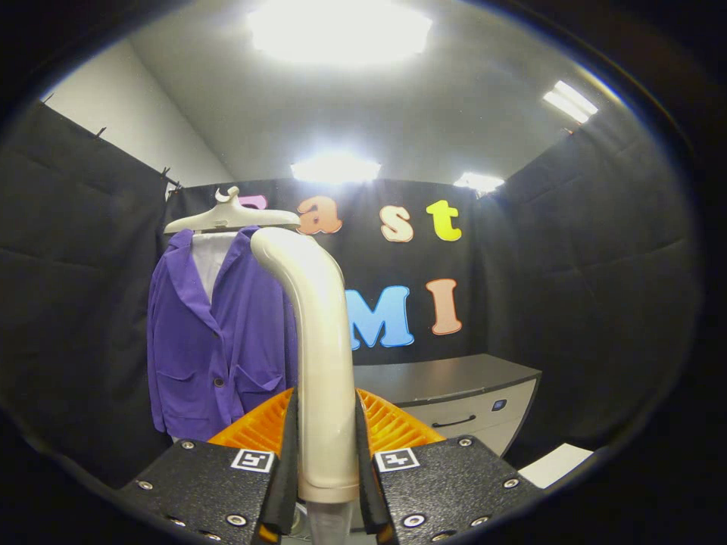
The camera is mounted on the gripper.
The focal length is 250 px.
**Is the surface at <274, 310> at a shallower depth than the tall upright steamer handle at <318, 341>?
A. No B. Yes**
A. No

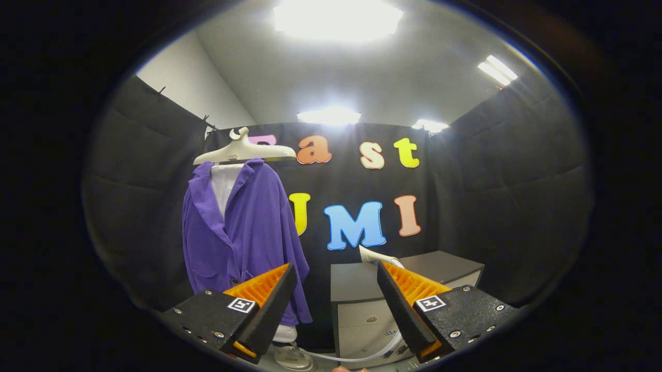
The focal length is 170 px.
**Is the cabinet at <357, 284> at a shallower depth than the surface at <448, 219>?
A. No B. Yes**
B. Yes

